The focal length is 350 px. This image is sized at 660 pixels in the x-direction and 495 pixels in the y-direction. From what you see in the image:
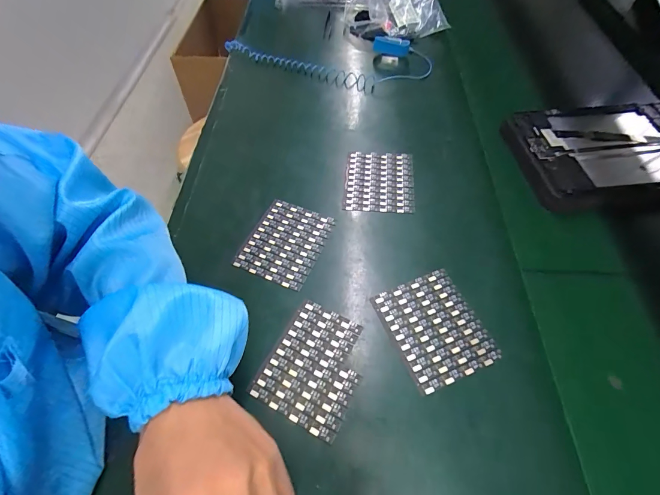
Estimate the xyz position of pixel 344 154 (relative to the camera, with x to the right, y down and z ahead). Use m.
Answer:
(0.019, -0.122, 0.456)

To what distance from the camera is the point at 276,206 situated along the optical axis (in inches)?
16.07

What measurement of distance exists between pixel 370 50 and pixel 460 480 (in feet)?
1.97

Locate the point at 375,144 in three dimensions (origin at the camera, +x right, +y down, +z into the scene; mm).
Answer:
(60, -136, 458)

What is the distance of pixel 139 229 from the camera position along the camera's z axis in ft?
0.96

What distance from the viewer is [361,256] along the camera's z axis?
1.211 ft

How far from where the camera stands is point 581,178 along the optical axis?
1.300ft

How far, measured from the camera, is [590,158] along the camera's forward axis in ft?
1.39

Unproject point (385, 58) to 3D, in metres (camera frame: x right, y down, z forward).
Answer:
(0.092, -0.314, 0.575)

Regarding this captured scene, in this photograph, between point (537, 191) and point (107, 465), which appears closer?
point (107, 465)

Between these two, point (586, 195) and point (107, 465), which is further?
point (586, 195)

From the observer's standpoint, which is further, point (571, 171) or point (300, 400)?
point (571, 171)

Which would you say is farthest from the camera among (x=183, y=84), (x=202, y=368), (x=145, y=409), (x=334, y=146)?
(x=183, y=84)

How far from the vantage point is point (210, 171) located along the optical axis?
0.44 metres

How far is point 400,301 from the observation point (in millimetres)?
337

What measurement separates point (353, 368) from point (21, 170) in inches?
11.47

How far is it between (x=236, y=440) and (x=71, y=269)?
0.18m

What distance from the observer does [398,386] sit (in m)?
0.30

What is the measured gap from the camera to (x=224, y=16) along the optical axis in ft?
3.52

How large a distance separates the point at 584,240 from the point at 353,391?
29.6 cm

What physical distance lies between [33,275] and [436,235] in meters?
0.36

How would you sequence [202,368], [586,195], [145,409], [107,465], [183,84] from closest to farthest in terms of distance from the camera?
[145,409]
[202,368]
[107,465]
[586,195]
[183,84]

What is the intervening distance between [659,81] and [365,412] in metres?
0.88
